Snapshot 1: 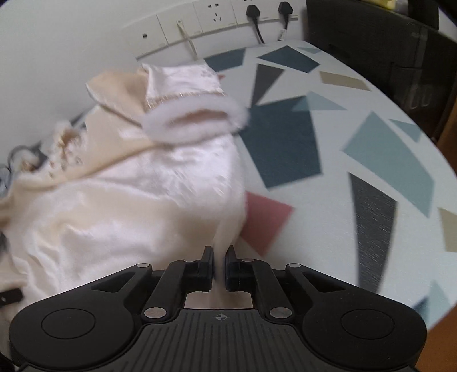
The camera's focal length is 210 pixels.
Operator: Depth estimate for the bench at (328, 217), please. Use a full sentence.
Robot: The range from the camera to the bench at (328, 217) is 6.8 inches.
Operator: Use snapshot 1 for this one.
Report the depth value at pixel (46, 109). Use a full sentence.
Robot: The picture puts pixel (46, 109) at a depth of 17.3 inches.
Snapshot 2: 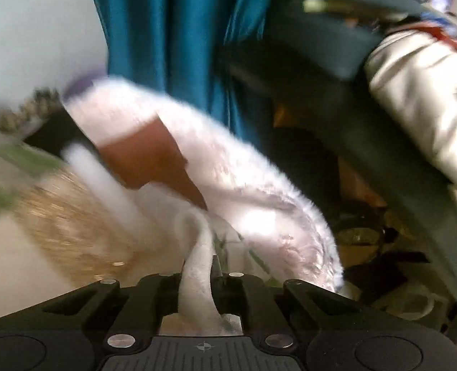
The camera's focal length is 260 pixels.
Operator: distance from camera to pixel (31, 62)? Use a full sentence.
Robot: Measured from the camera, pixel (31, 62) is 46.6 inches away.
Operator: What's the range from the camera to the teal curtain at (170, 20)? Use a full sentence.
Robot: The camera is separated from the teal curtain at (170, 20) by 10.7 inches.
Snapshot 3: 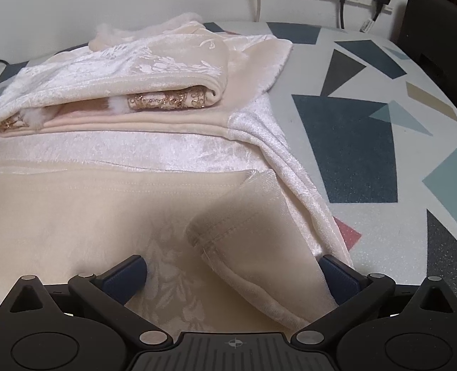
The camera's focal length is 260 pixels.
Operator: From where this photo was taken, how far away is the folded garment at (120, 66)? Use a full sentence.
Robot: The distance between the camera and the folded garment at (120, 66) comes out to 10.1 inches.
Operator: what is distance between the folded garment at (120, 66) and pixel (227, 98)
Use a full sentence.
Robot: Taking depth into account, the folded garment at (120, 66) and pixel (227, 98) are 5.0 inches apart.
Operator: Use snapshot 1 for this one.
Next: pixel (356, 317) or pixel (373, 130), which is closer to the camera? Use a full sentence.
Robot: Between pixel (356, 317) and pixel (373, 130), the one more in the foreground is pixel (356, 317).
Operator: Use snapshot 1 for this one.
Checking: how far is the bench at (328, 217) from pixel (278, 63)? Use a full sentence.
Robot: The distance of the bench at (328, 217) from pixel (278, 63) is about 13.0 inches.
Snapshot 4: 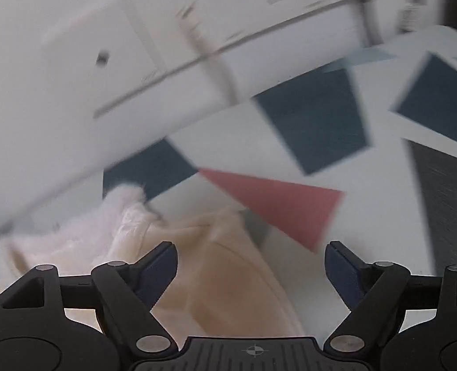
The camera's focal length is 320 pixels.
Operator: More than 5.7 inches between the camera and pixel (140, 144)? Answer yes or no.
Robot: yes
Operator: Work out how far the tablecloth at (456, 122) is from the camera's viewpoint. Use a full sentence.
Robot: The estimated depth of the tablecloth at (456, 122) from the camera is 9.0 inches.
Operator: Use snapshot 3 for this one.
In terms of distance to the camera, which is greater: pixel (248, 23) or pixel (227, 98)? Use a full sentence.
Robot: Measured from the camera, the farther of pixel (248, 23) and pixel (227, 98) is pixel (248, 23).
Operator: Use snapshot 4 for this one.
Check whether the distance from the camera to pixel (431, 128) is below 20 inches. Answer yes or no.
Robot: yes
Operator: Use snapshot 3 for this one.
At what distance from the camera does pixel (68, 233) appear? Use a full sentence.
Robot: The distance between the camera and pixel (68, 233) comes out to 6.8 inches.
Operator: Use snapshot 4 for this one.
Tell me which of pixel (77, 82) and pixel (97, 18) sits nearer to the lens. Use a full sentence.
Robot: For pixel (77, 82) versus pixel (97, 18), closer to the camera is pixel (97, 18).
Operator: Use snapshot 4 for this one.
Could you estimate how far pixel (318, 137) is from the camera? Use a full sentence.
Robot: Seen from the camera, pixel (318, 137) lies at a depth of 10.6 inches.
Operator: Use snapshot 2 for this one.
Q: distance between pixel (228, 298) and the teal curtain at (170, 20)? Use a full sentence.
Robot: The real-world distance between pixel (228, 298) and the teal curtain at (170, 20) is approximately 11.9 inches.
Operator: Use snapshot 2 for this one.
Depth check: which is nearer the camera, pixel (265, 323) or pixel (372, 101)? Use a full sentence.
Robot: Of pixel (265, 323) and pixel (372, 101), the camera is closer to pixel (265, 323).
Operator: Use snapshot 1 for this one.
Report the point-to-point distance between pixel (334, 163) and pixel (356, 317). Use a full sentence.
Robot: A straight line from pixel (334, 163) to pixel (356, 317) would be 7.4 inches long.
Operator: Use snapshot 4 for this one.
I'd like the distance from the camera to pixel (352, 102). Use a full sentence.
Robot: Relative to the camera, pixel (352, 102) sits at a depth of 11.0 inches.
